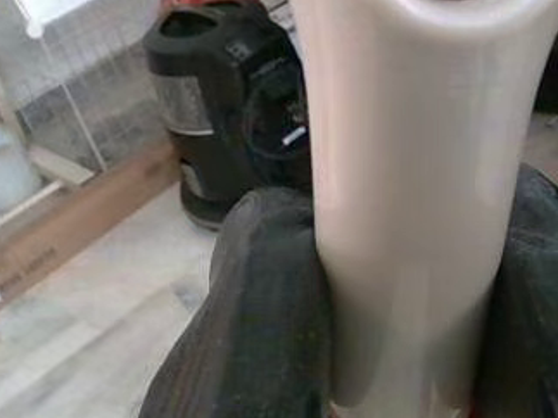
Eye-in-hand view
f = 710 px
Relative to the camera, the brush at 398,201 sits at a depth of 0.067 m.
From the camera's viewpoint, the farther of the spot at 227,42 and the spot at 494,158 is the spot at 227,42.
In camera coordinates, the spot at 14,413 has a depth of 1.170 m.
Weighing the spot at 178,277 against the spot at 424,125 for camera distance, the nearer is the spot at 424,125.
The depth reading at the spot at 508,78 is 0.061 m.
